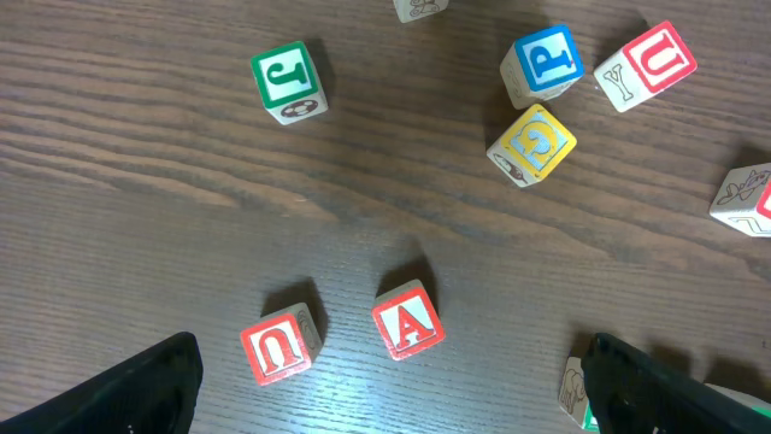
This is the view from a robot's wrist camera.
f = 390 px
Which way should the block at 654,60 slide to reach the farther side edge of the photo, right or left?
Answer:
left
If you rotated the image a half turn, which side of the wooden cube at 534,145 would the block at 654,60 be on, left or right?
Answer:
left
